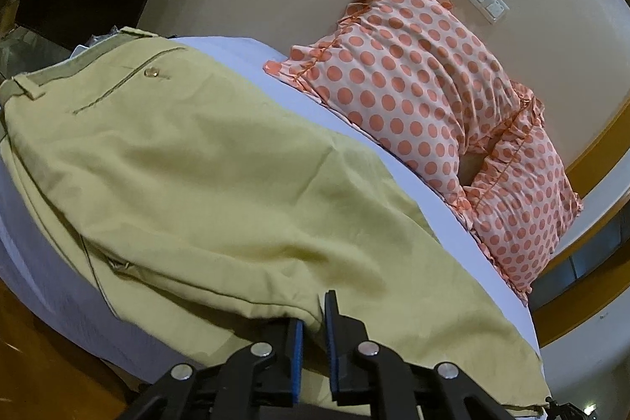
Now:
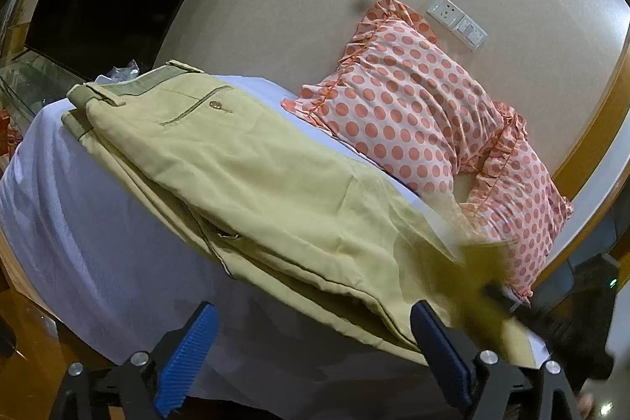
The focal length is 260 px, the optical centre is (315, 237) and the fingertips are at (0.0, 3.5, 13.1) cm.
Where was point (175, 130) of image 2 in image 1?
[87, 118]
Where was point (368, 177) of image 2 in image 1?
[354, 152]
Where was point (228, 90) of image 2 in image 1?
[176, 53]
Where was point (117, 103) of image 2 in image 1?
[34, 96]
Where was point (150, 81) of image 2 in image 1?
[90, 56]
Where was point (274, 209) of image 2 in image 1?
[195, 212]
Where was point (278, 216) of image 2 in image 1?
[195, 224]
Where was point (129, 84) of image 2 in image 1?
[66, 63]
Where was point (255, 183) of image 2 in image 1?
[175, 175]
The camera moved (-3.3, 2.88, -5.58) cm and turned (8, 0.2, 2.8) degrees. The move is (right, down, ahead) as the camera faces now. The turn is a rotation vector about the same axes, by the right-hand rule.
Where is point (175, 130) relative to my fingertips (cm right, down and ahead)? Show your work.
Same point in image 1: (87, 118)
Lens distortion: too large to triangulate
Depth ≈ 15.4 cm
Right of the camera ≈ -10.0 cm
Down from the camera ≈ -7.6 cm
From the fingertips = (right, down, depth) - fingertips = (-10.0, -7.6, 15.4) - (0.0, 3.5, 13.1) = (-10.0, -11.1, 2.3) cm
Between the fingers? no
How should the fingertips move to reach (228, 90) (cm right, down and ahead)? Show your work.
Same point in image 1: (176, 53)
Lens distortion: too large to triangulate
Depth ≈ 22.9 cm
Right of the camera ≈ -9.2 cm
Down from the camera ≈ -15.3 cm
From the fingertips = (right, down, depth) - fingertips = (-9.2, -15.3, 22.9) - (0.0, 3.5, 13.1) = (-9.2, -18.8, 9.8) cm
Between the fingers? no
